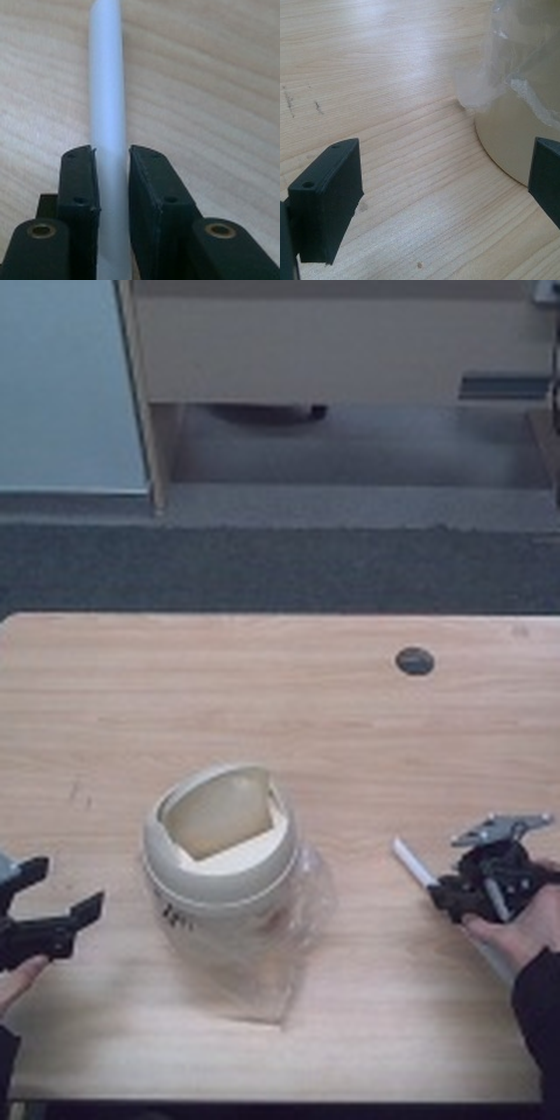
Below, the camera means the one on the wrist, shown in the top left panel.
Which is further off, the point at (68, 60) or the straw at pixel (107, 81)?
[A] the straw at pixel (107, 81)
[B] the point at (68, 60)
[B]
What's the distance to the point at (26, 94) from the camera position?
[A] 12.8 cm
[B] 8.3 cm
[A]
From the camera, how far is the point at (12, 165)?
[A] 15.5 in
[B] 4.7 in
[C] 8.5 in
[B]
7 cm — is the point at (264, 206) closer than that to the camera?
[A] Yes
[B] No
[B]
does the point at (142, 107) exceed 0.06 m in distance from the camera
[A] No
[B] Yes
[B]
